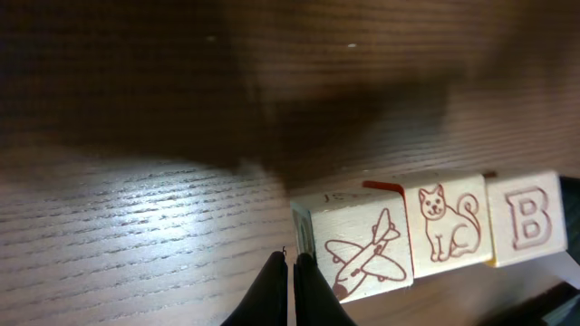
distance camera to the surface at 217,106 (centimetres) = 9.6
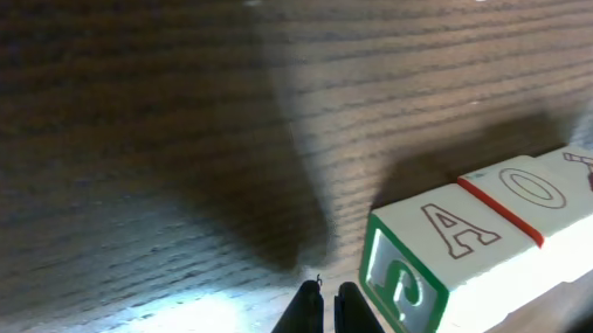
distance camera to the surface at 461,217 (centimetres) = 9.5
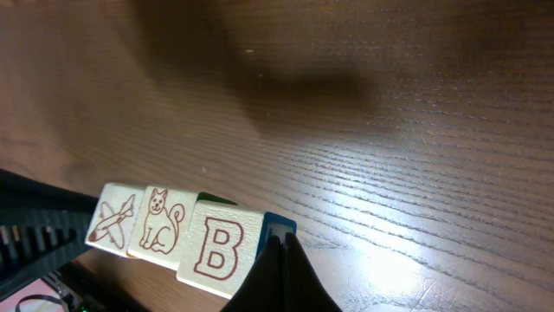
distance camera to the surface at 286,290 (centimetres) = 6.4
